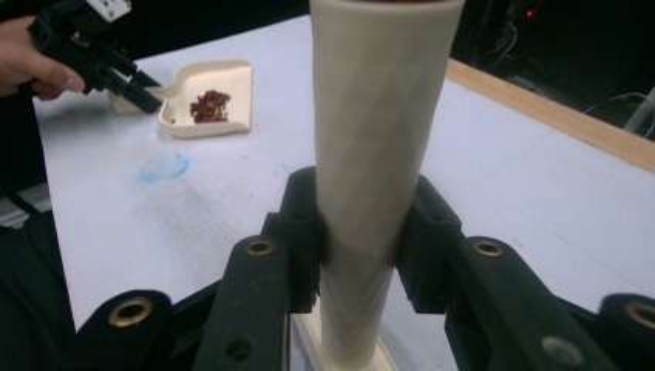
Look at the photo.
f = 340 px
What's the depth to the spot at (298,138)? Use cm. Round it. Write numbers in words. thirty-nine centimetres
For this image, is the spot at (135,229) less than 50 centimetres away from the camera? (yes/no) yes
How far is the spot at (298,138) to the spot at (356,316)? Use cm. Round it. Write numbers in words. thirty-one centimetres
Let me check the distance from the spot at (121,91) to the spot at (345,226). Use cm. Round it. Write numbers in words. forty-two centimetres
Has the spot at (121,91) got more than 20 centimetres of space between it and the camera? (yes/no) yes
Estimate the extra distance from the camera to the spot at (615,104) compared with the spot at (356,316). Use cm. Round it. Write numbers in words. one hundred thirty-one centimetres
